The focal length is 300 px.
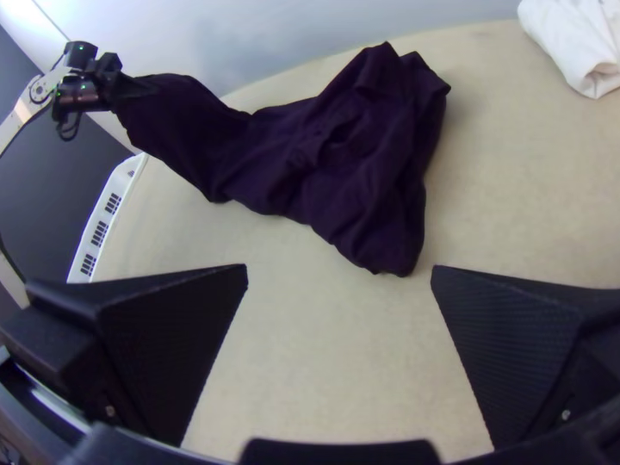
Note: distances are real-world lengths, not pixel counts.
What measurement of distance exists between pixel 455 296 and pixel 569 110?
278 millimetres

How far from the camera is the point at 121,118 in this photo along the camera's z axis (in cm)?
37.6

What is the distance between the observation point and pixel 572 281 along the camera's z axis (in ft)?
0.503

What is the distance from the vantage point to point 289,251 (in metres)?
0.321

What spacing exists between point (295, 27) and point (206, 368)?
2.254 ft

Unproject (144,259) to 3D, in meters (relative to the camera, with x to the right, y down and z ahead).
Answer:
(-0.326, 0.061, 0.515)

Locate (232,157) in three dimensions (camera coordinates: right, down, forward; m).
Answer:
(-0.118, -0.111, 0.426)

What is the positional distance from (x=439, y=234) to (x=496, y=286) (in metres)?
0.183

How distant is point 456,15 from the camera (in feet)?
1.312

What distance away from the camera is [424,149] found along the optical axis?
0.256m

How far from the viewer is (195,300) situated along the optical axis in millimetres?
76

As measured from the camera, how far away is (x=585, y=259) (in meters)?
0.151

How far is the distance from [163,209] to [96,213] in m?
0.694

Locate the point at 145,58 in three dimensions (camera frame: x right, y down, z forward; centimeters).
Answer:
(-57.5, -55.3, 75.0)

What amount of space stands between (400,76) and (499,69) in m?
0.146

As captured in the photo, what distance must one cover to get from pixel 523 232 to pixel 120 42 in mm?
1150

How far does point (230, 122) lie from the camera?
430 mm

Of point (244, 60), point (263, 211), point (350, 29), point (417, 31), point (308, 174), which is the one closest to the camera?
point (308, 174)

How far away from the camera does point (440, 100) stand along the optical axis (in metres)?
0.254

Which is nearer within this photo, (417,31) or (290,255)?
(290,255)

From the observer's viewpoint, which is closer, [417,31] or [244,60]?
[417,31]

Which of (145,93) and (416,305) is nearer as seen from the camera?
(416,305)

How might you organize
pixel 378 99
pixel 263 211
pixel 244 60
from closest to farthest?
1. pixel 378 99
2. pixel 263 211
3. pixel 244 60
